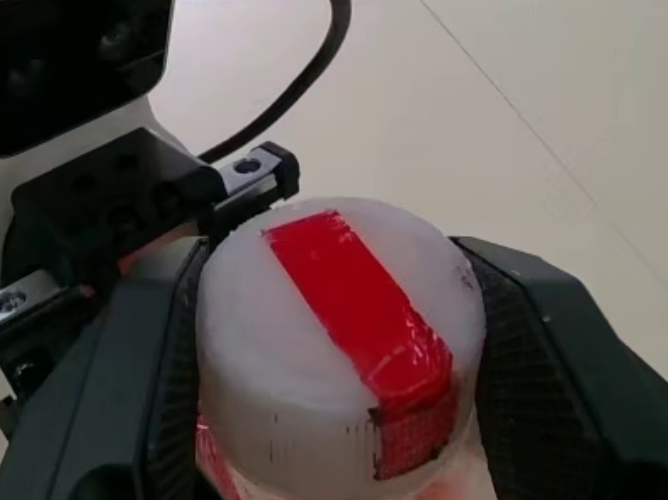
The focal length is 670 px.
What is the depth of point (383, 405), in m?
0.07
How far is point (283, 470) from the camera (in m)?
0.08
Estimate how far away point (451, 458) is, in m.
0.08
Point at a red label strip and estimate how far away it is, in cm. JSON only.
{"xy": [400, 357], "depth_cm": 7.7}
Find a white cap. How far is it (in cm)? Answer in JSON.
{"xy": [288, 403], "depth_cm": 7.5}
